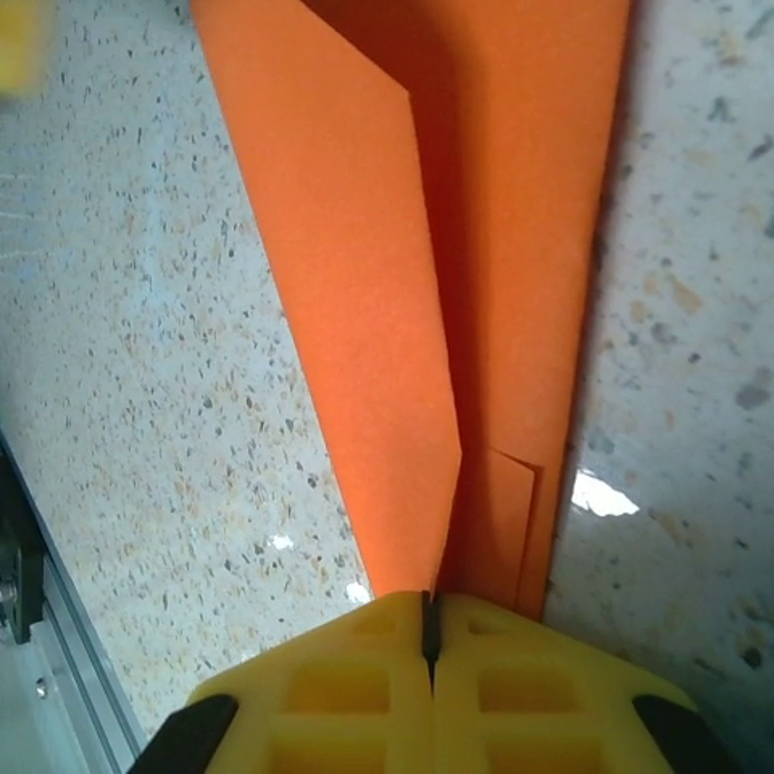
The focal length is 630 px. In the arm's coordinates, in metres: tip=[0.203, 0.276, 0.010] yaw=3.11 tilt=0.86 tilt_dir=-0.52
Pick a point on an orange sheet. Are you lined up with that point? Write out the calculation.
Orange sheet: pixel (420, 141)
Spot straight below the gripper: (456, 617)
Gap right in the image ≈ 0.002 m
Gap up in the image ≈ 0.068 m
Image right, in the arm's axes = (cos(yaw), sin(yaw)) = (cos(3.11), sin(3.11)) = (-1.000, 0.032)
Image up, in the arm's axes = (-sin(yaw), cos(yaw)) = (-0.032, -1.000)
Move = gap right × image right + gap up × image up = 0.002 × (-1.000, 0.032) + 0.068 × (-0.032, -1.000) = (-0.004, -0.068) m
New position = tip + move = (0.203, 0.276) + (-0.004, -0.068) = (0.199, 0.208) m
Length of the move = √((-0.004)² + (-0.068)²) = 0.068 m
Lined up (within 0.02 m)? 0.068 ≥ 0.02, so no
